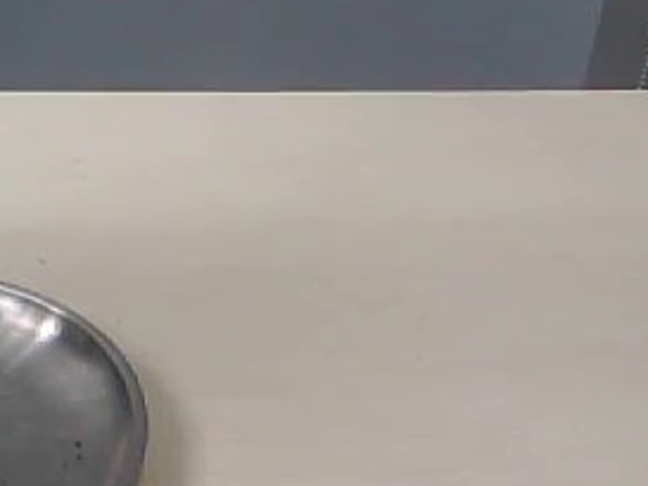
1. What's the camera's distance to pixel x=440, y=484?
Approx. 41.0 cm
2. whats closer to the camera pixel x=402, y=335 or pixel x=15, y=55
Pixel x=402, y=335
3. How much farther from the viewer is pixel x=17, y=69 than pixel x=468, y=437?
Approx. 44.3 cm
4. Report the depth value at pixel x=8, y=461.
Approx. 39.3 cm
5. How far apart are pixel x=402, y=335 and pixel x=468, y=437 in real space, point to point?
Approx. 6.5 cm
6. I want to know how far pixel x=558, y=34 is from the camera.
Approx. 96.2 cm
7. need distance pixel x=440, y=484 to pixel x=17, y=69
Approx. 58.2 cm
